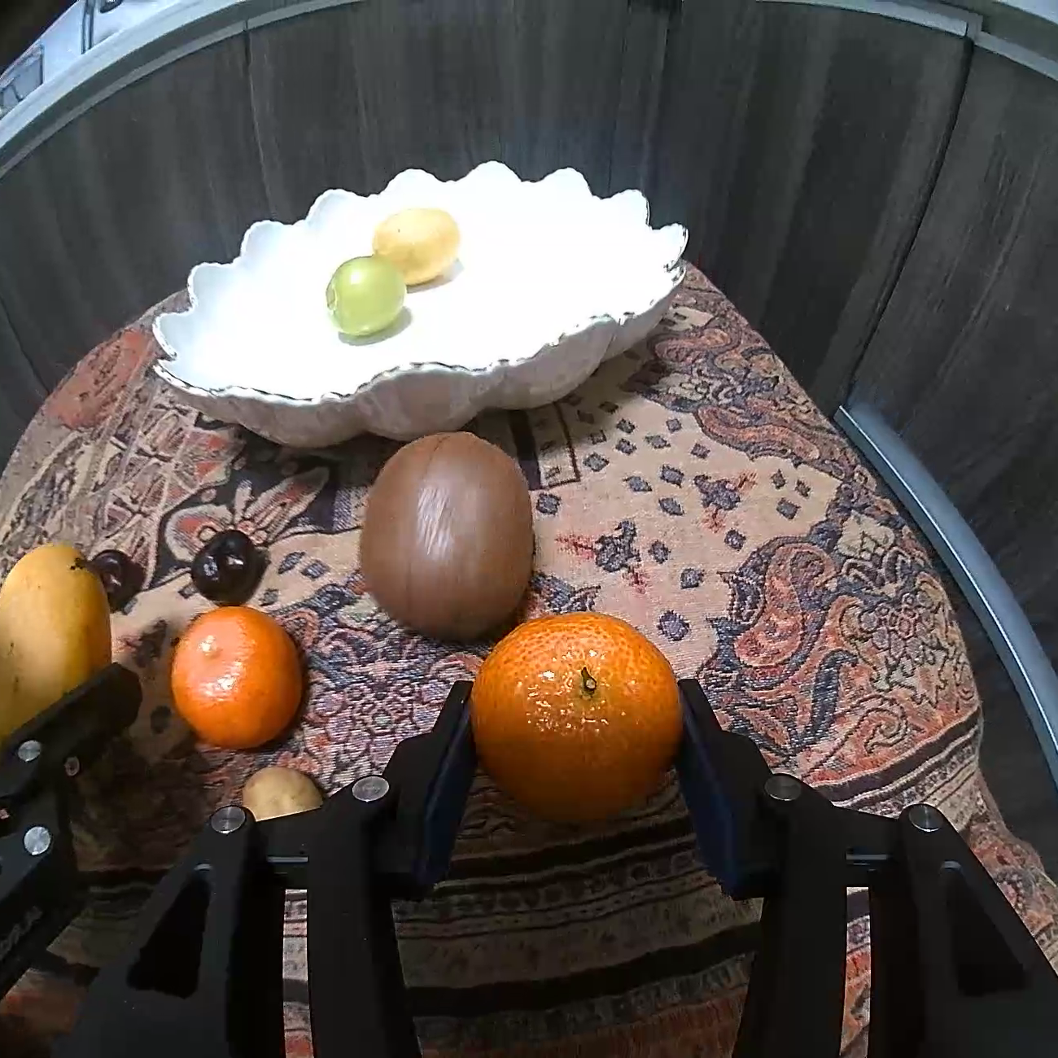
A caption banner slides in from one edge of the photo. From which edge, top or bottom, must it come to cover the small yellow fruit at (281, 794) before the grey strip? bottom
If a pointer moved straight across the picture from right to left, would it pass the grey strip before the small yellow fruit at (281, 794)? yes
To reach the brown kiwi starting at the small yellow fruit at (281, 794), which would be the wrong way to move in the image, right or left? left
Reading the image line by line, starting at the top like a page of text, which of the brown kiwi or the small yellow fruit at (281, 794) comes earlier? the brown kiwi
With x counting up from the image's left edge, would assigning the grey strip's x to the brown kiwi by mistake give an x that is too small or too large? too large
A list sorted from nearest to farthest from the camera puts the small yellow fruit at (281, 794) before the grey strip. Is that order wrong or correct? correct
